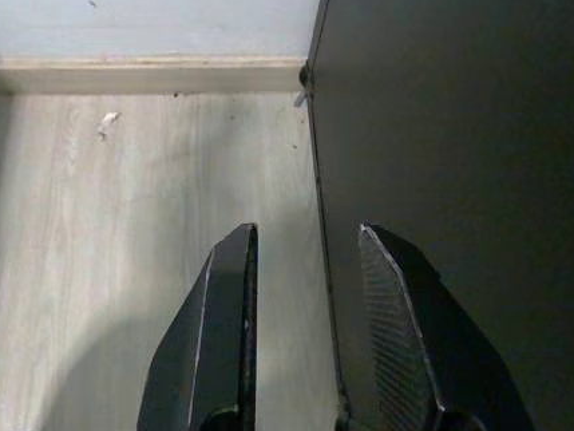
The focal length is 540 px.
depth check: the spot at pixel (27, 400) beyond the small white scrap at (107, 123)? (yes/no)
No
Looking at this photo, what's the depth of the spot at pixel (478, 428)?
2.7 in
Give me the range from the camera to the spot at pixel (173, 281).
27.8 in
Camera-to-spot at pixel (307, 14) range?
24.8 in
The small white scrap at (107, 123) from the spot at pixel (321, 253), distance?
14.0 in
